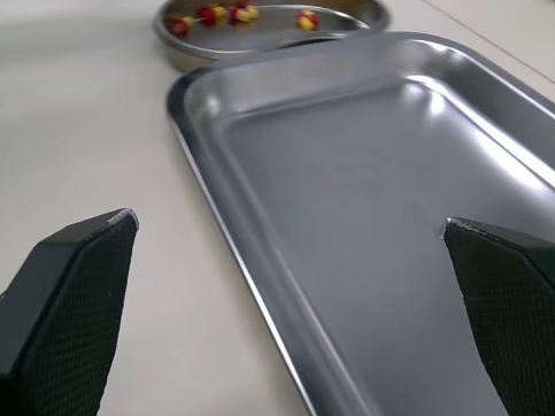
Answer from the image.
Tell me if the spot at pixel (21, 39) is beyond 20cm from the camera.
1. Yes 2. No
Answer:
1.
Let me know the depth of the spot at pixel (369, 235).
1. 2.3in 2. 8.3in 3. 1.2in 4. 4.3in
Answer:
2.
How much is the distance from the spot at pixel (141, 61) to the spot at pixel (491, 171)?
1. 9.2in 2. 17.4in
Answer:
1.
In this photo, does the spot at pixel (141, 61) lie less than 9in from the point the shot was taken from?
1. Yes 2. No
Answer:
2.
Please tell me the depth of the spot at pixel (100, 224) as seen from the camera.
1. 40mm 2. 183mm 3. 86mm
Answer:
3.
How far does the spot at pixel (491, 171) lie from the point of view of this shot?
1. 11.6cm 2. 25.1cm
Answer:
2.
